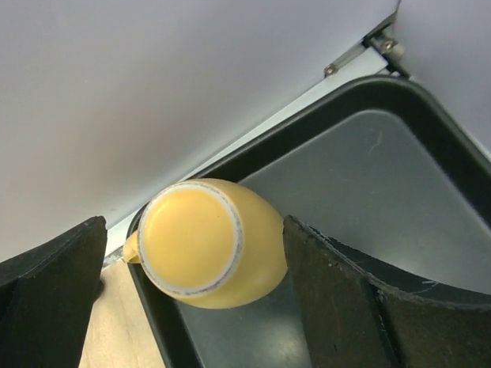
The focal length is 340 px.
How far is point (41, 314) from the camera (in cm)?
8.3
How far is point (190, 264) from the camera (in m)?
0.17
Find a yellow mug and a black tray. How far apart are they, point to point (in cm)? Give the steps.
Yellow mug: pixel (206, 247), depth ≈ 16.6 cm
Black tray: pixel (369, 166), depth ≈ 24.3 cm
Difference across the image ≈ 12.6 cm
Depth difference = 24.3 − 16.6 = 7.7 cm
Straight-line distance = √(difference across the image² + depth difference²) = √(12.6² + 7.7²) = 14.8 cm
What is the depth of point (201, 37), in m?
0.18
